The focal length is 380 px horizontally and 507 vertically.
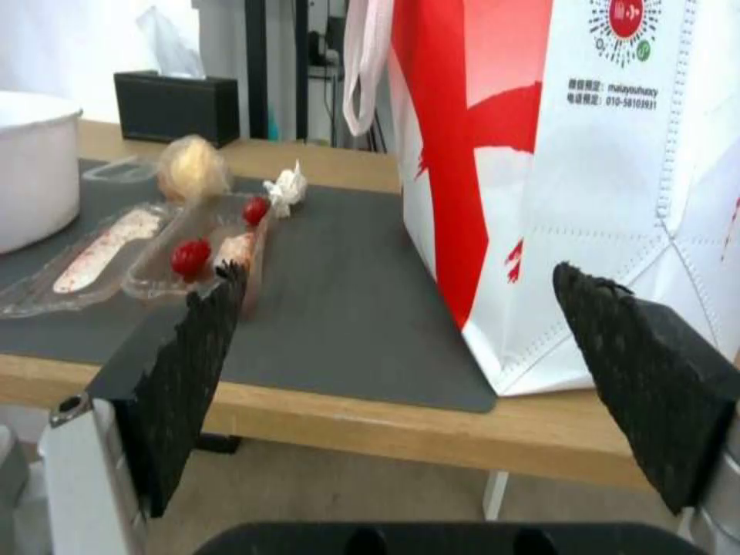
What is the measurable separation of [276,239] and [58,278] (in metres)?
0.208

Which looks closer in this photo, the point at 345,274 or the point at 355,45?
the point at 355,45

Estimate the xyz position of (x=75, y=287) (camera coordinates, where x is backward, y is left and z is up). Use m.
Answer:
(-0.329, 0.262, -0.008)

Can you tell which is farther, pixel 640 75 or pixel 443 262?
pixel 443 262

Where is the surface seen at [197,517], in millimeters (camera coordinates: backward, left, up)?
(-1032, 481, -503)

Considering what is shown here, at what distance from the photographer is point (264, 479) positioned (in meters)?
1.146

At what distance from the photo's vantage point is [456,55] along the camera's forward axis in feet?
0.822

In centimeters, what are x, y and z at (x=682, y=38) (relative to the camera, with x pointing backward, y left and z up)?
(-22.2, -18.5, 10.5)

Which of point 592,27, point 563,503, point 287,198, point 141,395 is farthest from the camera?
point 563,503

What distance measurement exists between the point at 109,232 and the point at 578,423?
45.7 cm

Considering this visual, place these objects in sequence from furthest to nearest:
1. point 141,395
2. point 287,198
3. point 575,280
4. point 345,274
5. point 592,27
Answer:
1. point 287,198
2. point 345,274
3. point 592,27
4. point 575,280
5. point 141,395

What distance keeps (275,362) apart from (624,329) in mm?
241

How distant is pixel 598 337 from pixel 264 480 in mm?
1198

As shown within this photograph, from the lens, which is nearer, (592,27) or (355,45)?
(592,27)

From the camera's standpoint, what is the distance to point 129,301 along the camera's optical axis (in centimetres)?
33.6

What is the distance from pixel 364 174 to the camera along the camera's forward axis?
0.704m

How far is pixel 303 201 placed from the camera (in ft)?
1.819

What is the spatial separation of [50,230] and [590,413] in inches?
21.03

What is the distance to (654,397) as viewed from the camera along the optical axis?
0.086m

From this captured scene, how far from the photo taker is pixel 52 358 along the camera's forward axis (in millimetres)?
280

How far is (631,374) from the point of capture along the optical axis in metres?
0.093

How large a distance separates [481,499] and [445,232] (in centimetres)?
106.6

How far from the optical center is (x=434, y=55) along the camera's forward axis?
0.262 meters
